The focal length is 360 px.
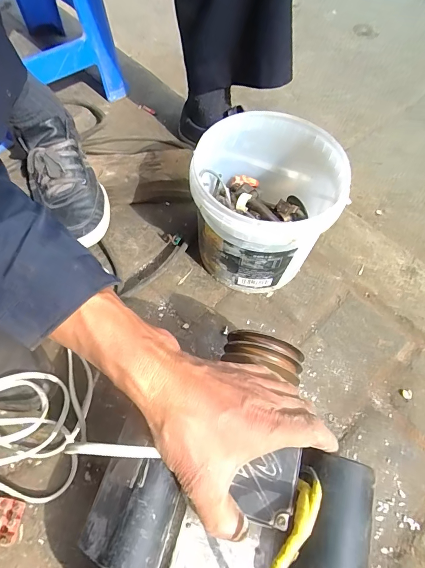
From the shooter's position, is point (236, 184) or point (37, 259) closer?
point (37, 259)

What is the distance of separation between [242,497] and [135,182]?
50.4 centimetres

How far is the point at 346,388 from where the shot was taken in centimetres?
52.8

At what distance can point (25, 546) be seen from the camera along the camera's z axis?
0.43 meters

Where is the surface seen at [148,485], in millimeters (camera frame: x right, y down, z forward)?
(-48, 148, 272)

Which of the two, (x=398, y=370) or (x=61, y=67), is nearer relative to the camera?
(x=398, y=370)

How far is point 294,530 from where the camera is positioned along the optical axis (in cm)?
23.5

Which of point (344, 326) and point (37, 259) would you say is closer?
point (37, 259)

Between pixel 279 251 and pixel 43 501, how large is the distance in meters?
0.42

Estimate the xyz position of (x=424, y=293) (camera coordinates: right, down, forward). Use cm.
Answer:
(35.1, 1.5, 61.0)

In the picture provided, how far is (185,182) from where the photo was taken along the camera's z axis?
62.0cm

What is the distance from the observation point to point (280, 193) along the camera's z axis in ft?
2.13

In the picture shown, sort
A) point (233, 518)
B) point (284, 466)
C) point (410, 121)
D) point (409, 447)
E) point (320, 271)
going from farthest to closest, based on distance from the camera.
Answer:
point (410, 121)
point (320, 271)
point (409, 447)
point (284, 466)
point (233, 518)

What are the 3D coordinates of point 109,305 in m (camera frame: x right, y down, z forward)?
(-0.079, 0.016, 0.275)

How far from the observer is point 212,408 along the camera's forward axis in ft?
0.85

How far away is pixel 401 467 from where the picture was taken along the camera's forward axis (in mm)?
488

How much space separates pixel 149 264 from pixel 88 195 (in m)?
0.15

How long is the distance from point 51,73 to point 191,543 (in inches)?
32.64

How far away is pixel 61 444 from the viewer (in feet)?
1.54

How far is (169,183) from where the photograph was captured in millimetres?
616

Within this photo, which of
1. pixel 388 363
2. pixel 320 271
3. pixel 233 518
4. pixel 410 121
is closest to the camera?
pixel 233 518

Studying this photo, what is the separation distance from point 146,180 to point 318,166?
0.917 ft

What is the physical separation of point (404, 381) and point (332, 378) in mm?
106
